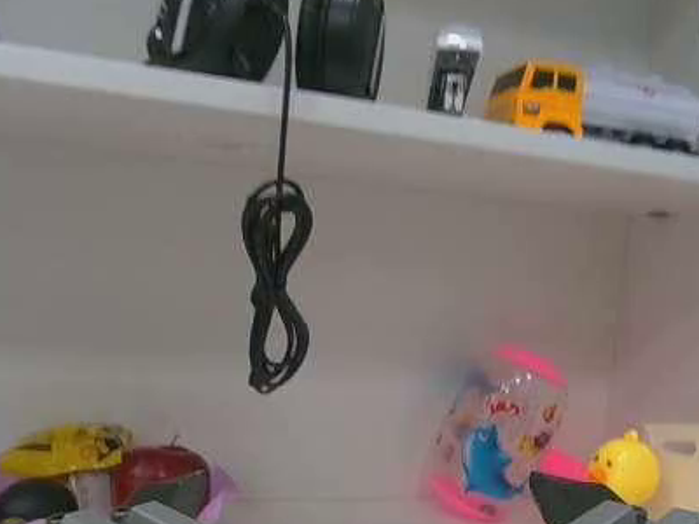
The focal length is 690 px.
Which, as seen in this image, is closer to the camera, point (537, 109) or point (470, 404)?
point (537, 109)

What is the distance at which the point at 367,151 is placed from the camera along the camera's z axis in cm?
51.9

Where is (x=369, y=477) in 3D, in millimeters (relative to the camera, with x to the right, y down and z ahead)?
(21, 228, 705)

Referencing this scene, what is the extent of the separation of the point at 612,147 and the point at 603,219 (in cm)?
29.5

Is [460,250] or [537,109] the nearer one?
[537,109]

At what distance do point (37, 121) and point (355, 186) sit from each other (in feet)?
0.980

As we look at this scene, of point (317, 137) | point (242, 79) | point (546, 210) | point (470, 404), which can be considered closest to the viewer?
point (242, 79)

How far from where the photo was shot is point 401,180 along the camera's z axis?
649 mm

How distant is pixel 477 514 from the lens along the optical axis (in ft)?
2.152

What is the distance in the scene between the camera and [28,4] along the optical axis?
603mm

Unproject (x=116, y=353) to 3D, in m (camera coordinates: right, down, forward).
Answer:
(-0.217, 0.085, 0.625)

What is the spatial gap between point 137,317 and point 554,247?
0.451 metres

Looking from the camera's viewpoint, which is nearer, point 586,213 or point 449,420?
point 449,420

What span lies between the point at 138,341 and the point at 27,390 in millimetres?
107

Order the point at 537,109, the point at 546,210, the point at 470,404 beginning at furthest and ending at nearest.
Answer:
the point at 546,210 > the point at 470,404 > the point at 537,109

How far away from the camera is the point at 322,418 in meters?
0.688

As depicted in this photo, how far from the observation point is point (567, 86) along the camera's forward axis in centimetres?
61.7

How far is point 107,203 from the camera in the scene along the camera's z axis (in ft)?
2.030

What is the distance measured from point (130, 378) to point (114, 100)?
0.986 feet

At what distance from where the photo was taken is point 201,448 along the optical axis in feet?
2.135

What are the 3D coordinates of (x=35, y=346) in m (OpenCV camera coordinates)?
(-0.282, 0.076, 0.603)

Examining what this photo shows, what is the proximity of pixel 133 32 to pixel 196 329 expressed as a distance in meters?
0.275

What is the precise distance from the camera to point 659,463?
1.821ft
